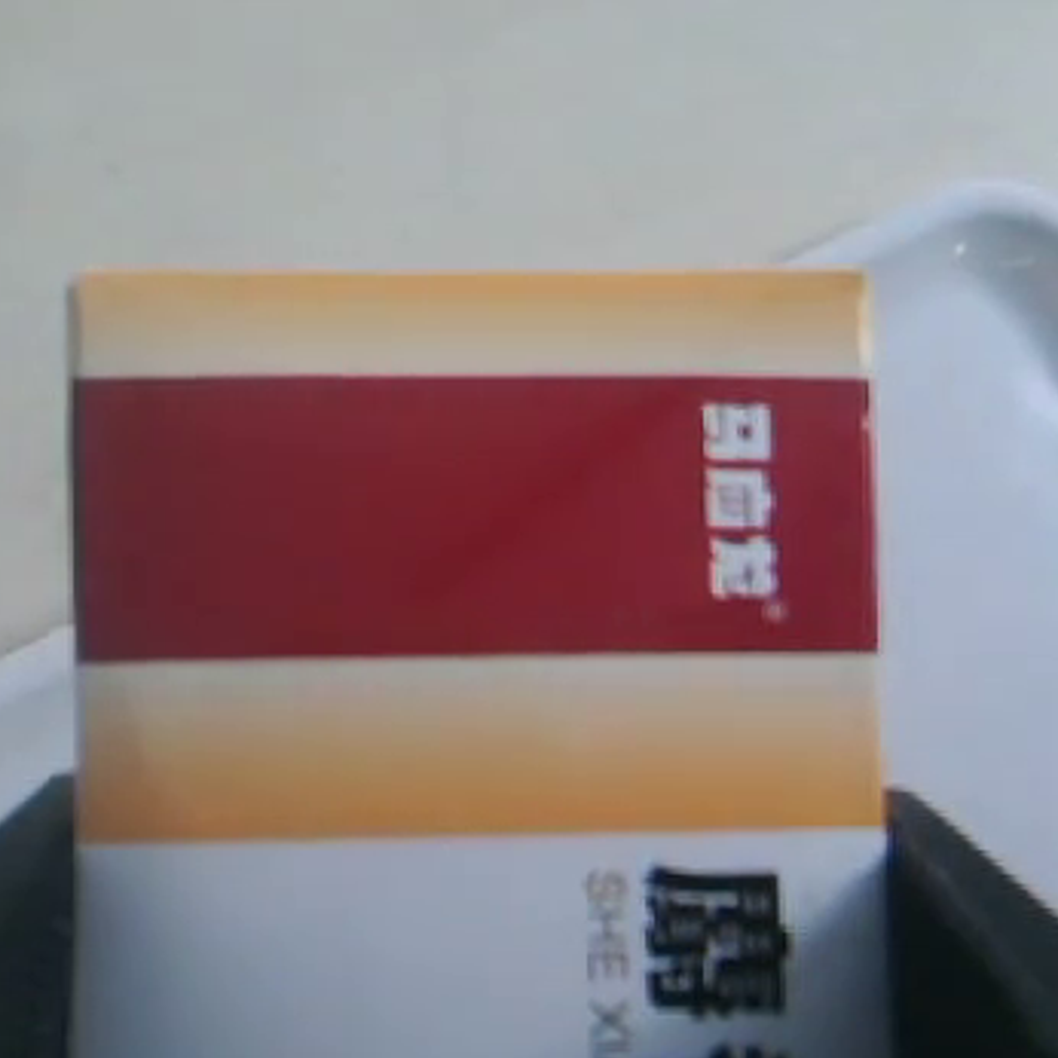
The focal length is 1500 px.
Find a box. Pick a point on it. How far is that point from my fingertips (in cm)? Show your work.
Where the fingertips would meet: pixel (504, 890), depth ≈ 12.0 cm
Box: pixel (478, 814), depth ≈ 10.2 cm
Ahead = object depth - fingertip depth = 10.2 - 12.0 = -1.8 cm
Right of the fingertips ≈ -0.2 cm
Down from the fingertips ≈ -1.0 cm
Total distance = √(ahead² + right² + down²) = √((-1.8)² + (-0.2)² + (-1.0)²) = 2.1 cm
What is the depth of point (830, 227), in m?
0.292
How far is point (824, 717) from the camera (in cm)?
10.5
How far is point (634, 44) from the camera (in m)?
0.294
